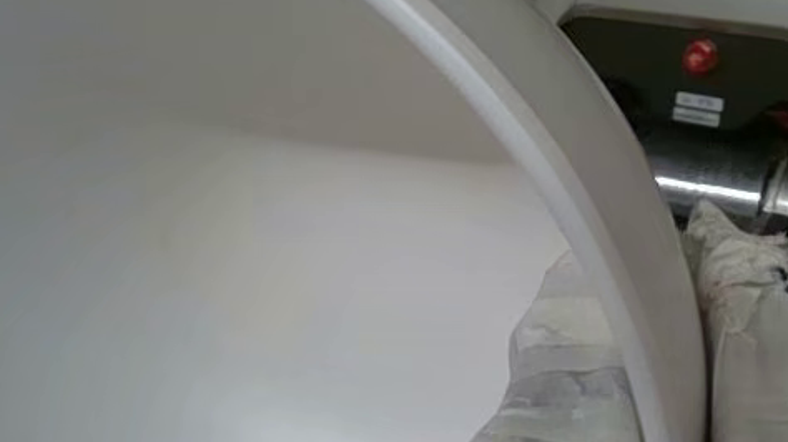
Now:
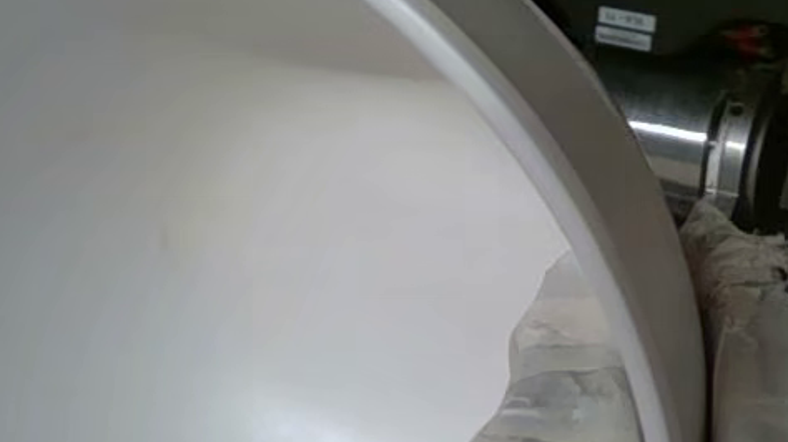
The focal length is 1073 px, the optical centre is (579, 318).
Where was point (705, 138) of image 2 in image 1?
[758, 197]
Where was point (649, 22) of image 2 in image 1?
[717, 104]
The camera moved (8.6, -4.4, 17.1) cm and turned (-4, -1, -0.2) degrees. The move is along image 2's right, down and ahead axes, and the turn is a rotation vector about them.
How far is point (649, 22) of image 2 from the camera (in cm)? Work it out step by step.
Same point in image 1: (717, 104)
Lens distortion: small
Without the rotation = (717, 104) rotated by (4, 1, 0.2) degrees = (739, 25)
Parallax in x = 739 − 649 = 90 px
Pixels from centre = 739 − 579 = 160 px
Depth = (focal length × move right − pixels from centre × move ahead) ÷ parallax = (1073 × 8.6 − 160 × 17.1) ÷ 90 = (9227.8 − 2736) ÷ 90 = 6491.8 ÷ 90 = 72.1 cm
